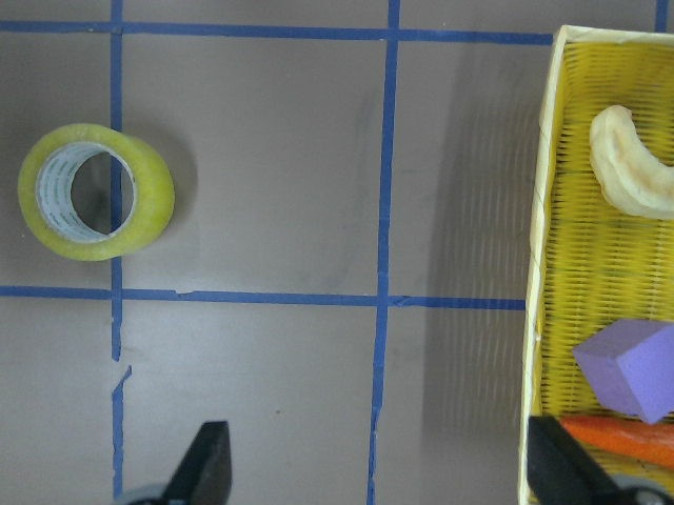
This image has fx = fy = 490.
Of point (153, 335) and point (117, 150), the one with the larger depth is point (153, 335).
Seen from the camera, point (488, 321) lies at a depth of 45 centimeters.
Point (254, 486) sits 46 centimeters from the camera.
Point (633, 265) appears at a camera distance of 43 centimeters.
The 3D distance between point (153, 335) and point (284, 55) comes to 28 centimeters.
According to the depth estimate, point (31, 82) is 43 centimeters from the camera.
